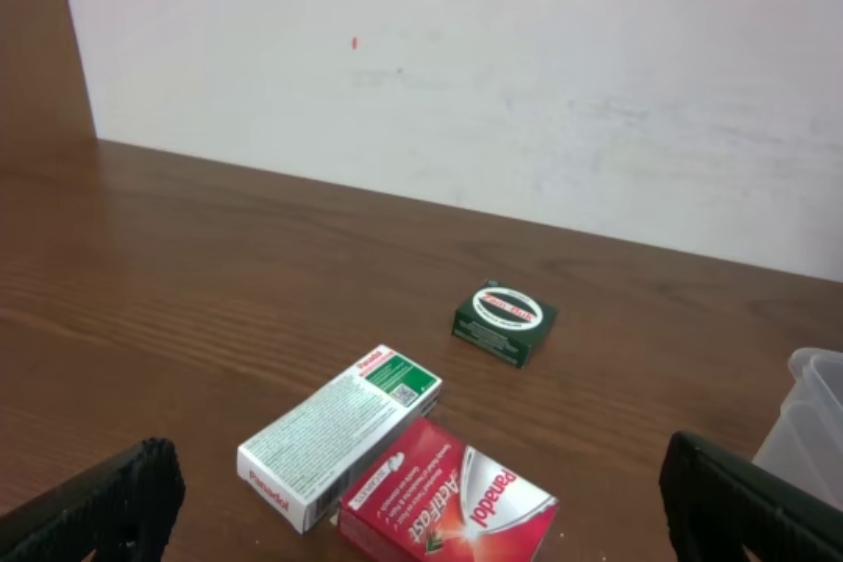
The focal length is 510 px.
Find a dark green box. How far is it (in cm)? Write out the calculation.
Position in the image: (505, 320)
Opposite edges: (464, 301), (541, 340)
Apparent size = sqrt((541 - 464)^2 + (340 - 301)^2) = 86 px
Physical size: about 6.5 cm
Depth = focal length * physical size / apparent size = 510 * 6.5 / 86 = 38.5 cm
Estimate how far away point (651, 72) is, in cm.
50.1
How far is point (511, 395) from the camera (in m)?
0.35
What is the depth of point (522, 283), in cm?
48.5
